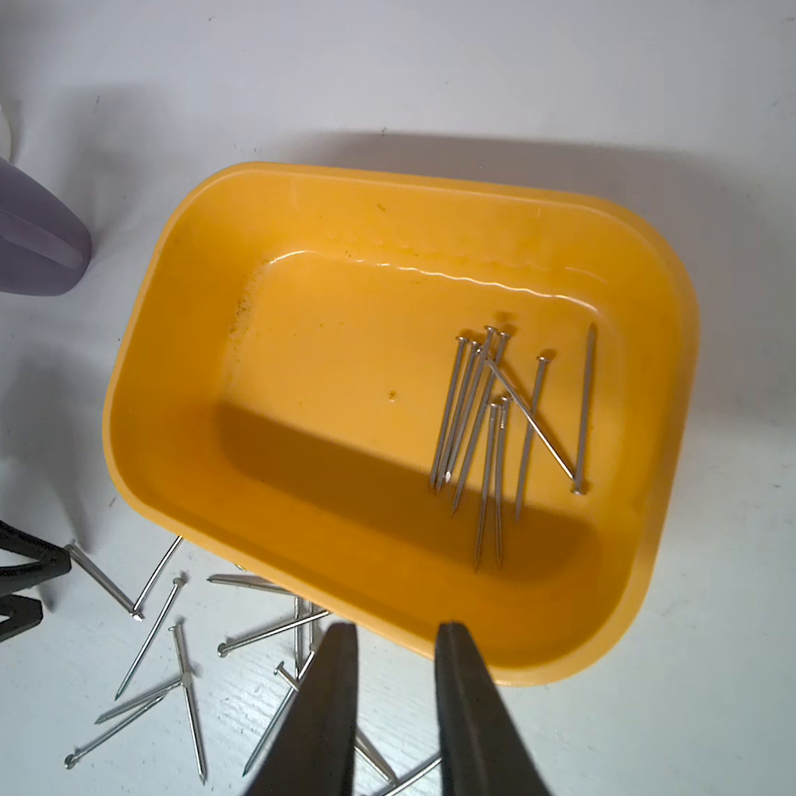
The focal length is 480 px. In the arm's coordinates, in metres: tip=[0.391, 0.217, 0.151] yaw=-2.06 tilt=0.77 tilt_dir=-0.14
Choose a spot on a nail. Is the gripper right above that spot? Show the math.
Nail: pixel (180, 579)
Spot straight below the gripper: (487, 566)
Gap right in the picture ≈ -0.176 m
Gap up in the picture ≈ -0.014 m
Picture right, in the arm's axes = (cos(yaw), sin(yaw)) = (cos(-2.06), sin(-2.06)) = (-0.470, -0.883)
Picture up, in the arm's axes = (-sin(yaw), cos(yaw)) = (0.883, -0.470)
Move = gap right * picture right + gap up * picture up = -0.176 * (-0.470, -0.883) + (-0.014) * (0.883, -0.470) = (0.070, 0.162) m
New position = tip + move = (0.391, 0.217) + (0.070, 0.162) = (0.461, 0.379) m
Distance to move = sqrt(0.070^2 + 0.162^2) = 0.176 m
Lined up (within 0.02 m)? 0.176 >= 0.02, so no
